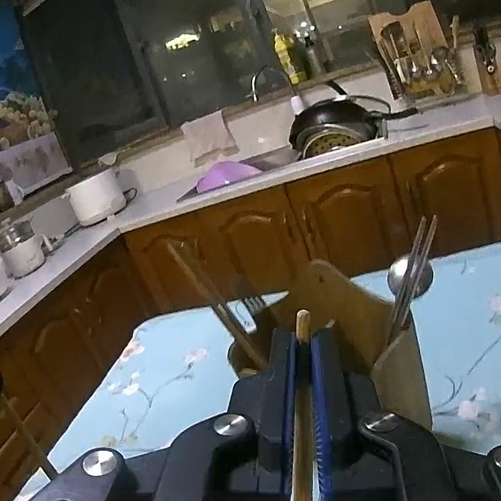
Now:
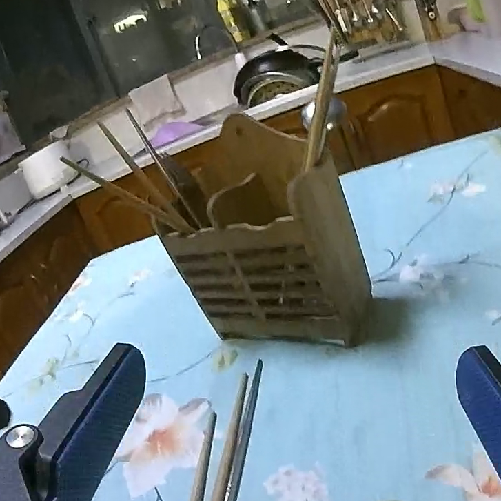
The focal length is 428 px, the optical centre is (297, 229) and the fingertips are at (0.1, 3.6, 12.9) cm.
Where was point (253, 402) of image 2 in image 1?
out of view
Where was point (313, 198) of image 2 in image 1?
[395, 367]
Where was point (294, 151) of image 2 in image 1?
[376, 306]
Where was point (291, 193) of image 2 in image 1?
[378, 366]
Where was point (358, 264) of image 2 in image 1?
[424, 408]
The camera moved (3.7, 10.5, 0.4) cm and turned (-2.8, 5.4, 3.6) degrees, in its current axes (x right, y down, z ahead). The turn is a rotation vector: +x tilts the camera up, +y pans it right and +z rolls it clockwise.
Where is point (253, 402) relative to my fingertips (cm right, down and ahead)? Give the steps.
In image 1: out of view, so can't triangulate
Estimated depth ≈ 30.6 cm
Right of the camera ≈ -3.4 cm
Down from the camera ≈ 13.2 cm
Offset = (right, down, depth) − fingertips = (-3.4, 13.2, 30.6) − (0.1, 3.6, 12.9) = (-3.5, 9.6, 17.7) cm
Is that point where the fingertips would close? no
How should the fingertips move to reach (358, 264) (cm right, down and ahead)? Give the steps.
In image 1: (424, 408)
Lens distortion: too large to triangulate
Estimated depth ≈ 34.4 cm
Right of the camera = (x − centre x) × depth / focal length = (358 − 297) × 34.4 / 428 = 4.9 cm
Down from the camera = (y − centre y) × depth / focal length = (264 − 229) × 34.4 / 428 = 2.8 cm
Offset = (right, down, depth) − fingertips = (4.9, 2.8, 34.4) − (0.1, 3.6, 12.9) = (4.8, -0.8, 21.5) cm
Is that point where the fingertips would close? no
